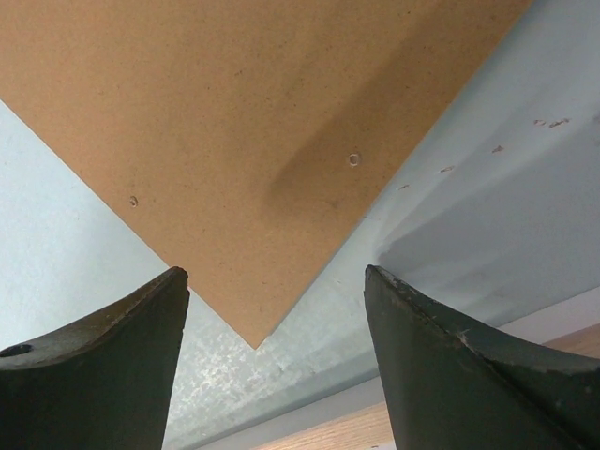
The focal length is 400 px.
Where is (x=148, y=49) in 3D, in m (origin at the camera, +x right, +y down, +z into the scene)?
(-0.064, -0.074, 0.166)

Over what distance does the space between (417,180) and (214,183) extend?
8.3 centimetres

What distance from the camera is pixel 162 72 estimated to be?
6.53 inches

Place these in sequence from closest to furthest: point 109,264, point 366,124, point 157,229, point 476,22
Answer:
1. point 476,22
2. point 366,124
3. point 157,229
4. point 109,264

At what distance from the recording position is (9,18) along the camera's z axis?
7.77 inches

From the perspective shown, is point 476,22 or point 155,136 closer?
point 476,22

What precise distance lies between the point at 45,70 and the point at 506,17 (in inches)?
8.06

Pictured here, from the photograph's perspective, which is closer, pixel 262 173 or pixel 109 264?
pixel 262 173

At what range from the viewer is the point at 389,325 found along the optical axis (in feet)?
0.385

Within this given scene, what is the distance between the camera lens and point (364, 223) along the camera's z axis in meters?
0.147

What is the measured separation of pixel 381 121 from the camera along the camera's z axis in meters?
0.134

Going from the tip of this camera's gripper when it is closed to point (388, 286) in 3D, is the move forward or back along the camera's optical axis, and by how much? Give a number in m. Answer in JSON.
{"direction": "back", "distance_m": 0.029}

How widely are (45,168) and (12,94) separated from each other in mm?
43

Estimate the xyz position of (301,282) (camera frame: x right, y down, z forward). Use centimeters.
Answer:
(0.0, 2.3, 16.5)

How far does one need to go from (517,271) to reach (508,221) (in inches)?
0.64

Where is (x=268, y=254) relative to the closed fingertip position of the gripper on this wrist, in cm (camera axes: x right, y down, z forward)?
(-0.4, -0.5, 1.8)

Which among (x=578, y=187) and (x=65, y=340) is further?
(x=578, y=187)

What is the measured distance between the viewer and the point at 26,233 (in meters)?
0.244

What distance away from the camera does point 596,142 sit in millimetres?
113

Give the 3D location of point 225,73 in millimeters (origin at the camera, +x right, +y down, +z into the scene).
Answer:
(-29, -58, 154)

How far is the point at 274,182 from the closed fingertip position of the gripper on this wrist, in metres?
0.035

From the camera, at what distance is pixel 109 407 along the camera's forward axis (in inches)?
3.04

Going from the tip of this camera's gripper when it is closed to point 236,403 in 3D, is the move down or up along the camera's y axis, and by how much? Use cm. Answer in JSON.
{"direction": "down", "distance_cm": 7.3}

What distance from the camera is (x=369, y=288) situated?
14.2cm

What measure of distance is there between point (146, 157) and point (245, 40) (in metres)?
0.072

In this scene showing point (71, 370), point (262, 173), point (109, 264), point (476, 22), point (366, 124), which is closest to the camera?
point (71, 370)

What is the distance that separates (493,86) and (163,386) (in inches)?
5.10
